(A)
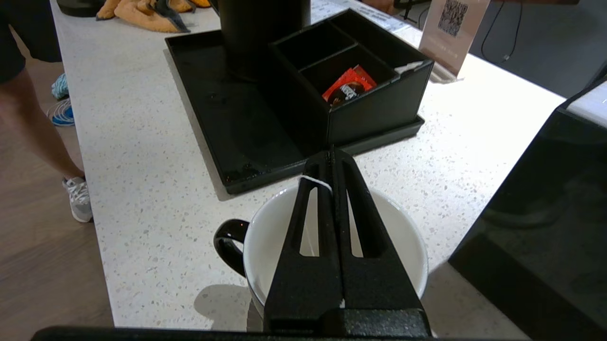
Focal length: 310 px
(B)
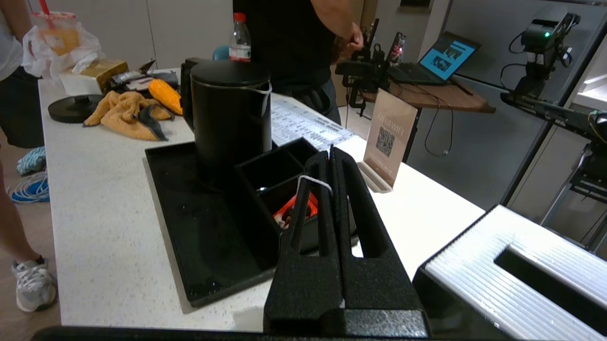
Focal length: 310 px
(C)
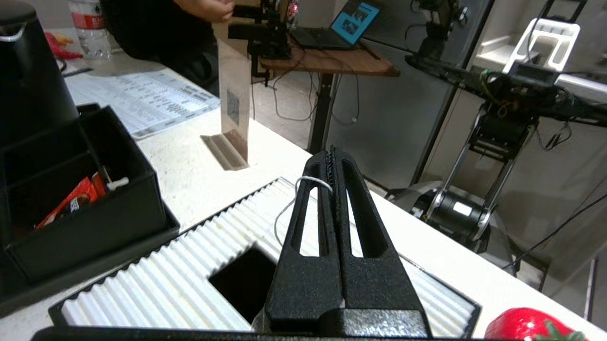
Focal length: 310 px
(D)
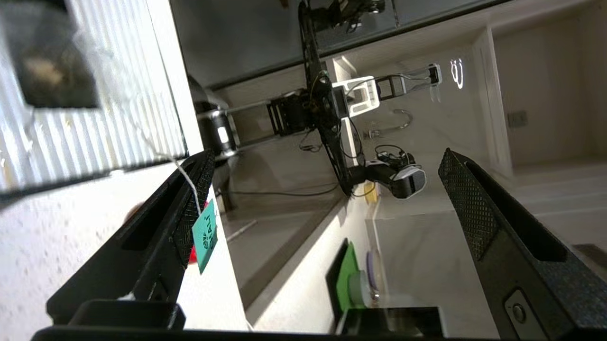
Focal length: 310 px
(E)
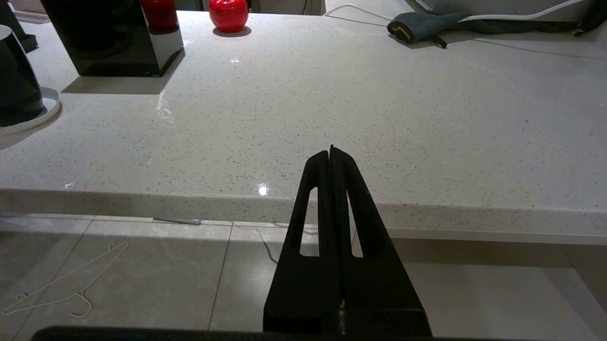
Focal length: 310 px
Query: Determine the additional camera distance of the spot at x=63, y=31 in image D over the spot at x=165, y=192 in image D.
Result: 3.7 cm
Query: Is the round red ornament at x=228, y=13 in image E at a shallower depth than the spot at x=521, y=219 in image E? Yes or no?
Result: no
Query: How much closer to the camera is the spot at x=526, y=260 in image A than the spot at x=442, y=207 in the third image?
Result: 80.9 cm
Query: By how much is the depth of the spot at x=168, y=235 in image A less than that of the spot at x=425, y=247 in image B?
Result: 18.4 cm
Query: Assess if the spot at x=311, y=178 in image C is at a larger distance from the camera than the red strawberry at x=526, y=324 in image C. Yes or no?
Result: no
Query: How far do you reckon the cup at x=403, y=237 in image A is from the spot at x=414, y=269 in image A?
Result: 1.7 cm
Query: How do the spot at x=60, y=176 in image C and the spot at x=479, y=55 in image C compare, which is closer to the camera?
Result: the spot at x=60, y=176 in image C
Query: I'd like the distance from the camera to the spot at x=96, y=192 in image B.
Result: 49.9 cm
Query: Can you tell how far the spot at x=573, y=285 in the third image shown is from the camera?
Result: 95.0 cm
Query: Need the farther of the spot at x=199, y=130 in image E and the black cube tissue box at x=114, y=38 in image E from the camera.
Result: the black cube tissue box at x=114, y=38 in image E
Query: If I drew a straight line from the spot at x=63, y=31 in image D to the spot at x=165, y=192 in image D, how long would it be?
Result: 9.8 cm
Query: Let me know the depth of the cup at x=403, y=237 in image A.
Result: 15.3 cm
